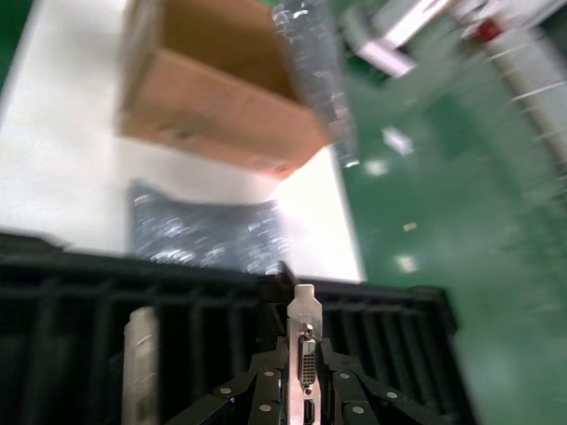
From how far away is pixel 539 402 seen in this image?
2407mm

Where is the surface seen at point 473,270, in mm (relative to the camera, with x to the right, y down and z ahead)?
(1415, 435, 2706)

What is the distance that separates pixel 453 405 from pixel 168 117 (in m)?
0.558

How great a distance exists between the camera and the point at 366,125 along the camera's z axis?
2737 mm

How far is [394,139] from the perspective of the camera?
9.557 feet

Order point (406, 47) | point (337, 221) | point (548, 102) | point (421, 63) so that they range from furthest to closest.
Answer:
point (548, 102) > point (421, 63) > point (406, 47) > point (337, 221)

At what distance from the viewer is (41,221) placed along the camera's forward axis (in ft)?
1.356

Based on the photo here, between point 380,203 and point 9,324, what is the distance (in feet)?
7.214

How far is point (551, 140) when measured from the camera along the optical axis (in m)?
5.726

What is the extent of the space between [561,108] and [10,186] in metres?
7.191

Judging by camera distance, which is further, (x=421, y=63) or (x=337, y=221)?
(x=421, y=63)

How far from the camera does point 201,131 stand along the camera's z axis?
1.805 ft

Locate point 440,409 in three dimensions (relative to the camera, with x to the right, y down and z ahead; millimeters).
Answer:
(209, 262, 480)

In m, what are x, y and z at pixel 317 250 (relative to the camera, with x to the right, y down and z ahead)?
(0.062, 0.069, 0.674)

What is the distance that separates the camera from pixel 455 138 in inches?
151.10

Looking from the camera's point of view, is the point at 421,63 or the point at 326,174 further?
the point at 421,63

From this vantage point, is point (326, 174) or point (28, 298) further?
point (326, 174)

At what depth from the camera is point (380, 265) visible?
6.573 feet

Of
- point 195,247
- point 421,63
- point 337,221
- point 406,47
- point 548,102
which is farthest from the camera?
point 548,102

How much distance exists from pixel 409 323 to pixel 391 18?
3084mm

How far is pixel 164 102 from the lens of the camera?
0.487m

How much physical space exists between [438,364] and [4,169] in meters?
0.609

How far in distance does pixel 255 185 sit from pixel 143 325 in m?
0.410
